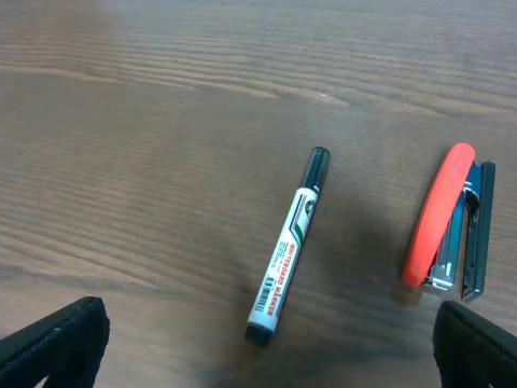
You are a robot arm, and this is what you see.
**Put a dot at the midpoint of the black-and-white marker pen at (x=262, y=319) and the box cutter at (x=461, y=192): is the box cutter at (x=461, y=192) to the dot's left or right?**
right

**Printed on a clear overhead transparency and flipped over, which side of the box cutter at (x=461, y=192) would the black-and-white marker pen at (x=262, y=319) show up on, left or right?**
right

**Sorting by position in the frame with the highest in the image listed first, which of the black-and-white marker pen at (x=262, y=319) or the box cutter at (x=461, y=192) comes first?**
the box cutter

